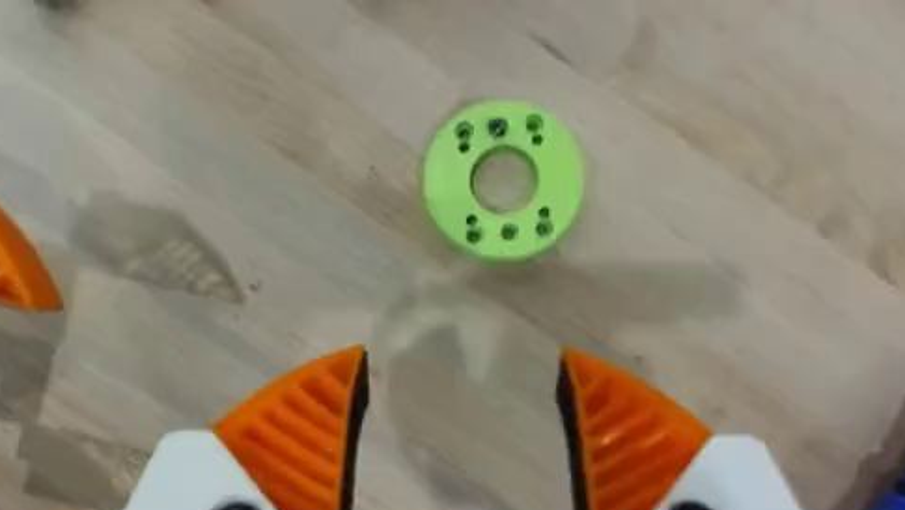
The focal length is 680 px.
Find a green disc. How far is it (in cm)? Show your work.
Position in the image: (497, 124)
Edge pixels: (424, 180), (583, 180)
Span in pixels = 583 - 424 = 159 px
Real span ≈ 8.8 cm
Depth = focal length · real span / span in pixels = 680 · 8.8 / 159 = 37.6 cm
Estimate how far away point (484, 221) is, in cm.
38.0
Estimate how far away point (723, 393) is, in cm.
40.3
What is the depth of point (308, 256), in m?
0.40
